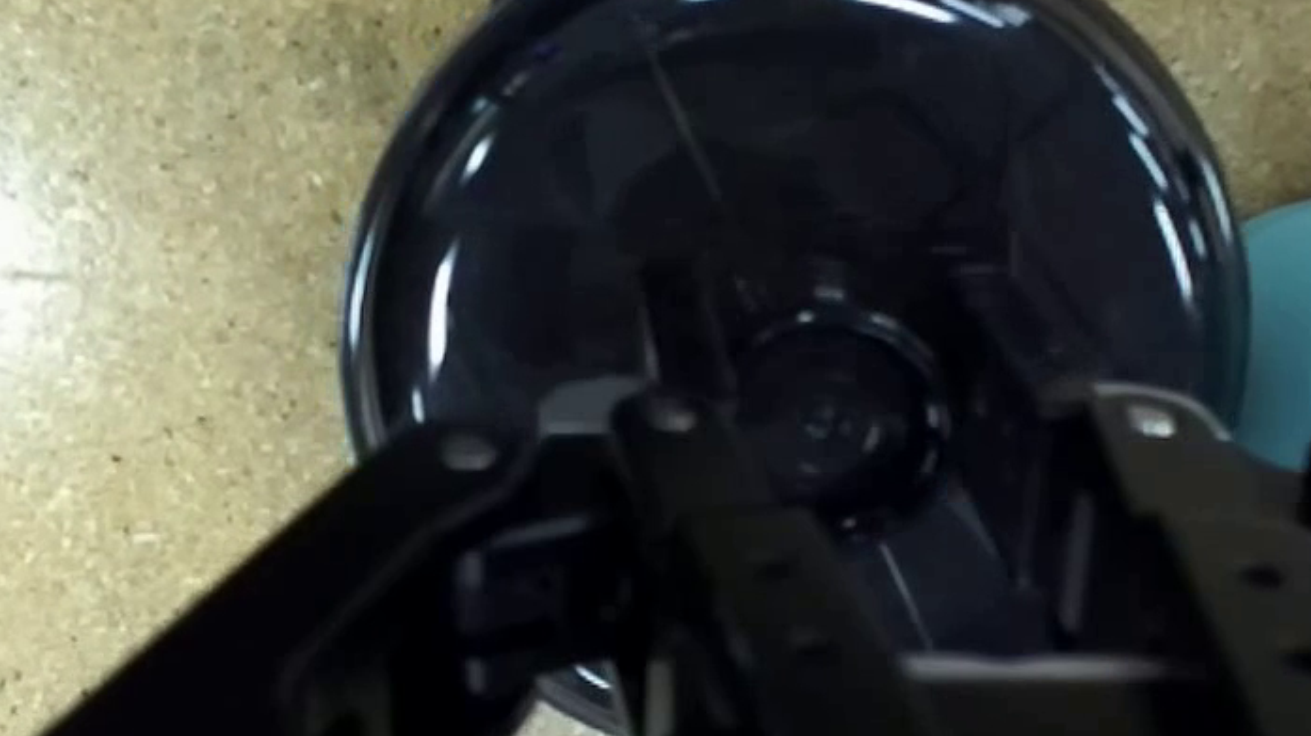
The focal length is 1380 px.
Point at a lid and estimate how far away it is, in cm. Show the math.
Pixel: (799, 174)
Edges: (421, 99), (1234, 393)
Size in pixels = √((1234 − 421)² + (393 − 99)²) = 865 px
True size ≈ 11.3 cm
Distance from the camera = focal length × true size / size in pixels = 1380 × 11.3 / 865 = 18.0 cm
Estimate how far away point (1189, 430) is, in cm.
12.6
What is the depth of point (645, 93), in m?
0.173
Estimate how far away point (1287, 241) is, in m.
0.242
